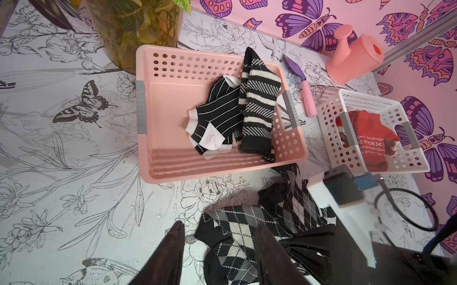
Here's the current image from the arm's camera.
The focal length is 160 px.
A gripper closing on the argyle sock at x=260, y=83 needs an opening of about 8.5 cm.
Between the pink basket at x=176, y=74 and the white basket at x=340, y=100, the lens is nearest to the pink basket.
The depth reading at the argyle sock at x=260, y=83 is 33.4 cm.
